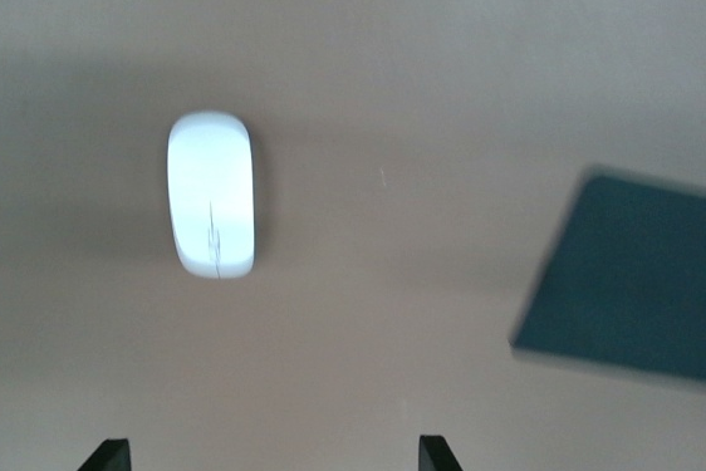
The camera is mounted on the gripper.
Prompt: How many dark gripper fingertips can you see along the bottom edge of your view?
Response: There are two dark gripper fingertips.

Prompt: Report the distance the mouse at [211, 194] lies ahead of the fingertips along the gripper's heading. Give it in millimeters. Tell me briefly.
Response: Estimated 177 millimetres.

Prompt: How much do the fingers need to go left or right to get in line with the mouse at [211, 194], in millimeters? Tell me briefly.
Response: Close to 56 millimetres to the left.

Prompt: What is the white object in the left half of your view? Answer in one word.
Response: Mouse

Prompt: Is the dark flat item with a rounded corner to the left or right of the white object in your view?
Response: To the right of it

